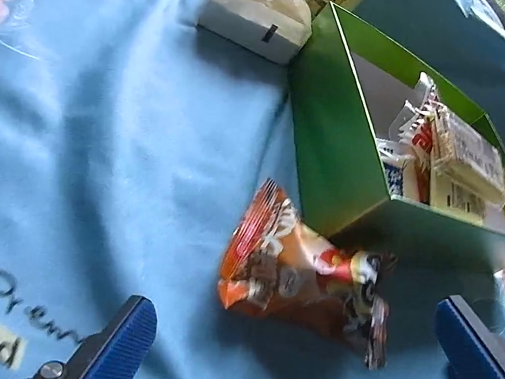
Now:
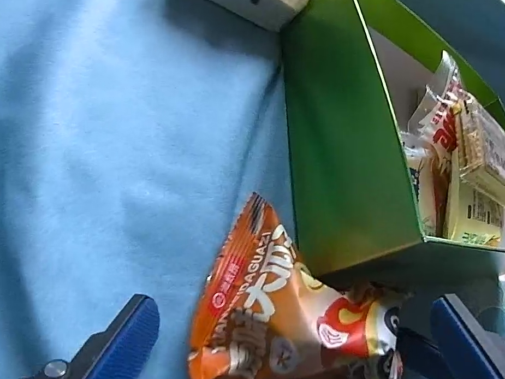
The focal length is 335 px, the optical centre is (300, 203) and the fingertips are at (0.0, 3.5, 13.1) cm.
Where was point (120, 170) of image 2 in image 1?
[170, 158]
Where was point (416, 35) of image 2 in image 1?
[398, 61]
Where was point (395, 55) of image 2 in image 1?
[379, 77]
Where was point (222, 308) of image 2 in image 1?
[244, 254]
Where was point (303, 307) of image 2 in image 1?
[303, 246]
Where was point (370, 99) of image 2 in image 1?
[353, 108]
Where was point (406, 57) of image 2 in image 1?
[389, 77]
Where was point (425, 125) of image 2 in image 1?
[405, 131]
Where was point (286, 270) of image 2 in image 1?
[292, 223]
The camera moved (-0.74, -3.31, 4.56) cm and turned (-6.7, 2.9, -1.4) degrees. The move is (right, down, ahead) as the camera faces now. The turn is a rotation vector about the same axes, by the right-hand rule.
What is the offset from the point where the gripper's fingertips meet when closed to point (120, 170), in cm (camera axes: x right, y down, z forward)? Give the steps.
Match in image 1: (170, 158)
Lens distortion: significant, but it mostly cancels in the depth
With the camera's turn undone = (170, 158) rotated by (6.7, -2.9, 1.4) degrees = (148, 112)
Disparity in y = 112 - 170 = -58 px
Pixels from centre = 112 - 203 = -91 px
Depth = (focal length * move down - pixels from centre * move ahead) / disparity = (335 * (-3.31) - (-91) * 4.56) / (-58) = (-1108.85 - (-414.96)) / (-58) = -693.89 / (-58) = 12.0 cm
Right of the camera ≈ -7.2 cm
Down from the camera ≈ -1.4 cm
From the fingertips = (right, down, depth) - fingertips = (-7.2, -1.4, 12.0) - (0.0, 3.5, 13.1) = (-7.2, -4.9, -1.1) cm
Is that point where the fingertips would close? no
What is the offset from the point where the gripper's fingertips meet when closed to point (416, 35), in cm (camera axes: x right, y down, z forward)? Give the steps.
Match in image 1: (398, 61)
Lens distortion: too large to triangulate
Depth ≈ 25.5 cm
Right of the camera ≈ 10.2 cm
Down from the camera ≈ -14.8 cm
From the fingertips = (right, down, depth) - fingertips = (10.2, -14.8, 25.5) - (0.0, 3.5, 13.1) = (10.2, -18.3, 12.4) cm
Is that point where the fingertips would close? no
